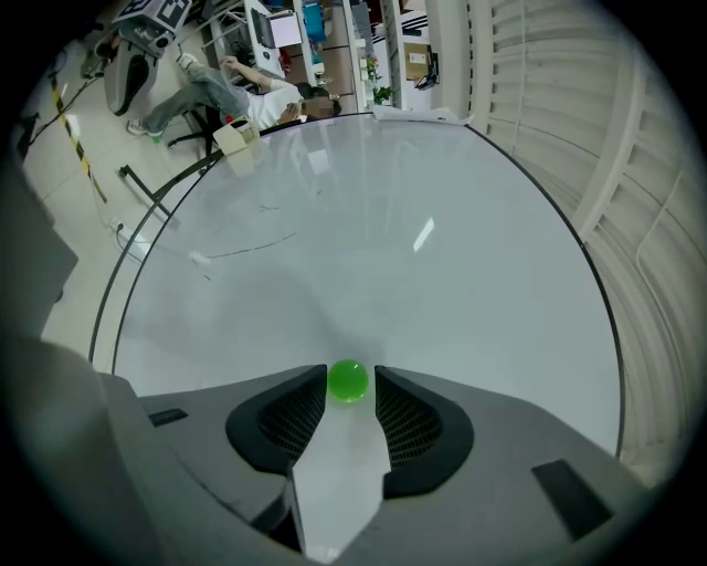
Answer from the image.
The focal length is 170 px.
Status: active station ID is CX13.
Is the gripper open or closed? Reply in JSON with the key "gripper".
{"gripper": "open"}
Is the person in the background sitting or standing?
The person is sitting.
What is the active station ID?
The active station ID is CX13.
Is the spot located at 347,380 or is pixel 477,216 the farther one from the camera?
Pixel 477,216 is deeper.
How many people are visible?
Just one
Pixel 277,308 and the spot located at 347,380: distance?
Approximately 11.0 cm.
